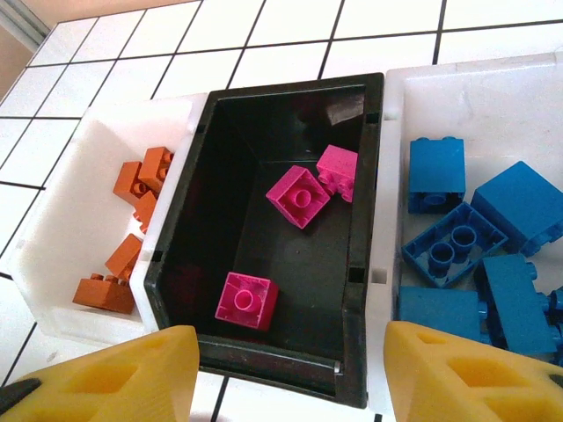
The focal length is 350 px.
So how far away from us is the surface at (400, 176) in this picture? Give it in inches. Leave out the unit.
7.0
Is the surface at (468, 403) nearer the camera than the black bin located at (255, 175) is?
yes
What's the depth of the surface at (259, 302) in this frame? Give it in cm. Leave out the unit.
22.8
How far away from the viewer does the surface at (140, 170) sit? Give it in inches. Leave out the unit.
12.0
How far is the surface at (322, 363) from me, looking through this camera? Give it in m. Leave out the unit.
0.174
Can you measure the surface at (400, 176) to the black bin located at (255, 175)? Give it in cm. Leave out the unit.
14.0
